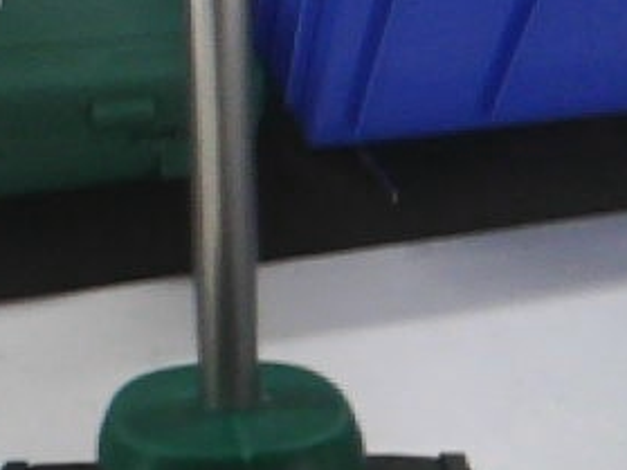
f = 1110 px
Tell me the distance between the camera and pixel (544, 459). Tell me briefly.
Answer: Looks like 62.6 centimeters.
Distance of pixel (66, 273) from camera < 96 centimeters? (Y/N)
Answer: Y
Which is farther from the spot the photo was taken from, pixel (133, 248) or pixel (293, 439)? Tell me briefly.
Answer: Pixel (133, 248) is deeper.
How far does the camera sit from pixel (385, 302)? Tell me briefly.
Answer: Depth: 69.3 centimeters.
For this image, determine the depth of pixel (279, 288). Tell me briefly.
Answer: The camera is 68.4 centimeters from pixel (279, 288).
Tell me the distance from the viewpoint to pixel (410, 232). Tell me briefly.
Answer: Approximately 73.5 centimeters.
